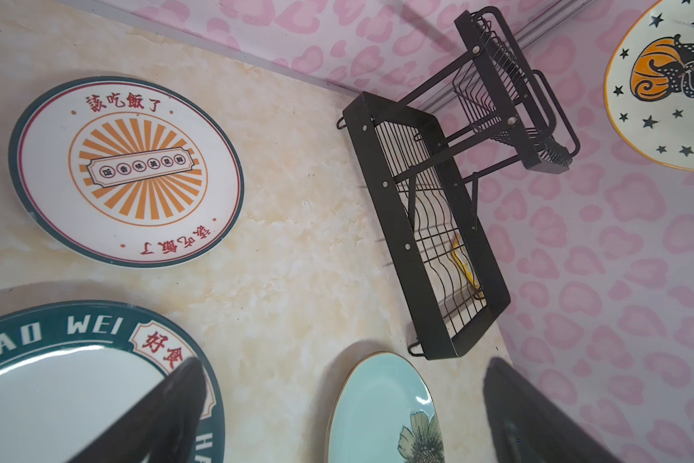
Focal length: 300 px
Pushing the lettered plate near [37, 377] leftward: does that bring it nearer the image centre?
no

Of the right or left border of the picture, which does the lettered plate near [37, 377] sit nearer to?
left

